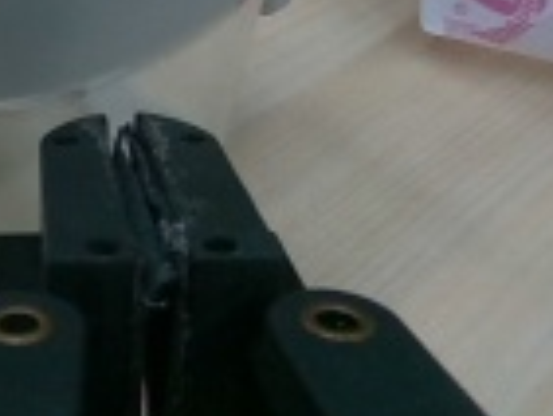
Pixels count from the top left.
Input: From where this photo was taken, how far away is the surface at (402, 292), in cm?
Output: 18.7 cm
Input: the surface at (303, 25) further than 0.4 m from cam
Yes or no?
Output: no
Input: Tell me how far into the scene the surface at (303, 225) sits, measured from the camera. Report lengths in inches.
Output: 7.6 in
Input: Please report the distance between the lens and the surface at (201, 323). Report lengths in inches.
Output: 3.2 in
